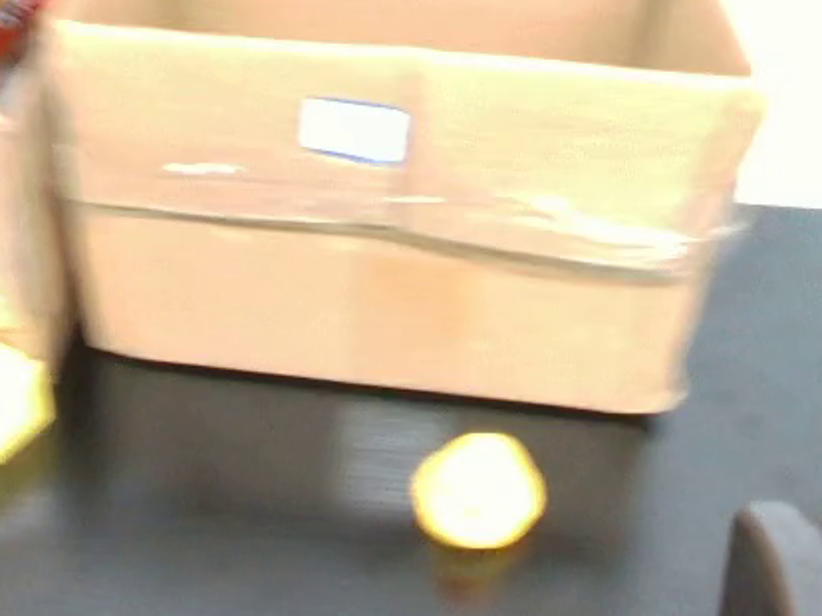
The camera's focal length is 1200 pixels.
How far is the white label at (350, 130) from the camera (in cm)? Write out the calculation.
True size ≈ 4.4 cm
Opposite edges: (298, 124), (408, 137)
Size in the image = √((408 - 298)² + (137 - 124)²) = 111 px
Depth = focal length · true size / size in the image = 1200 · 4.4 / 111 = 47.6 cm
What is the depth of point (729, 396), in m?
0.581
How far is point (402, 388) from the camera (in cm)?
57.5
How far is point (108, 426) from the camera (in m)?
0.552
